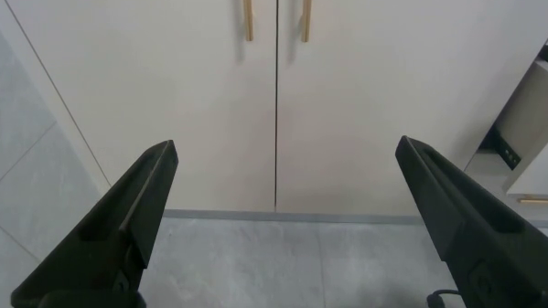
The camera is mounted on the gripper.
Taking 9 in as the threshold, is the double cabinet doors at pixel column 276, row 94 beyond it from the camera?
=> Yes
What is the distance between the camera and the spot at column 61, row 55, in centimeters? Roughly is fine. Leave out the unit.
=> 45
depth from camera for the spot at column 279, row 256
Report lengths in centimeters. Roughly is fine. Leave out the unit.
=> 74
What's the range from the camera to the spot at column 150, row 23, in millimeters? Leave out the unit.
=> 419
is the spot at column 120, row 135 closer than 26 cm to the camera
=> No
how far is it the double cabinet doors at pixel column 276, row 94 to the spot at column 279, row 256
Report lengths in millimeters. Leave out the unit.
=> 428
